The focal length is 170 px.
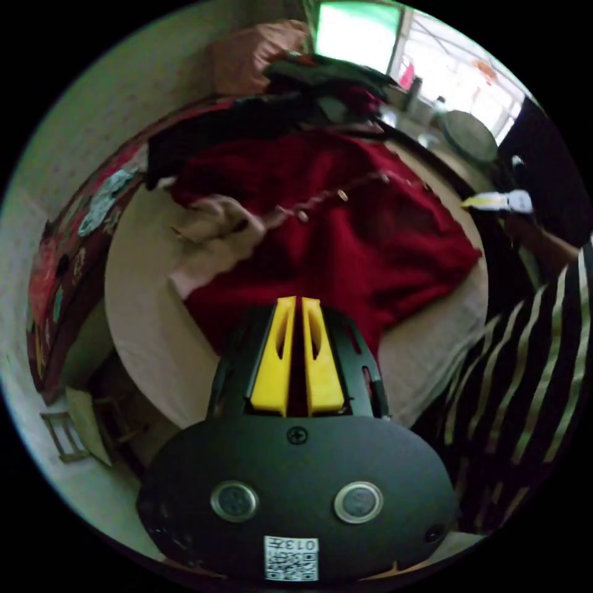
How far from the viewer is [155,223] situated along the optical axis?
0.305 meters

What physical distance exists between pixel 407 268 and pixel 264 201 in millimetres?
283

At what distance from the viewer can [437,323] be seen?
0.834ft

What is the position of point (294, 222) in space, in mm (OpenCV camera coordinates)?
(-6, -128, 265)

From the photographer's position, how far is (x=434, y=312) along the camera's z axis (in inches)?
10.25

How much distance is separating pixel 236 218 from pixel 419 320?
1.144ft

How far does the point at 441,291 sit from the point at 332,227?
236 millimetres

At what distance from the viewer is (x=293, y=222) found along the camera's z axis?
0.264m

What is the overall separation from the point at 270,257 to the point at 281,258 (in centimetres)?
1.8

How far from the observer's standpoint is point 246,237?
0.848 feet

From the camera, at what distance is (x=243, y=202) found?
28.1 centimetres

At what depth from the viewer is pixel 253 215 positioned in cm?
27.5

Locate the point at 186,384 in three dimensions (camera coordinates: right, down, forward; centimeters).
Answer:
(-17.5, 13.0, 22.0)

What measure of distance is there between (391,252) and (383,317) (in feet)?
0.381

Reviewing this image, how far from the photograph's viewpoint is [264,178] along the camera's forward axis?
11.15 inches

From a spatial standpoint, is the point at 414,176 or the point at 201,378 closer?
the point at 201,378

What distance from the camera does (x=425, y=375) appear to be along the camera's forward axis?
0.230m

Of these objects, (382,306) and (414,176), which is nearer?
(382,306)

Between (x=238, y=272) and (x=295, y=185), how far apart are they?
7.52 inches

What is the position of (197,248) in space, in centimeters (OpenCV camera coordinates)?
(-17.8, -9.2, 26.7)
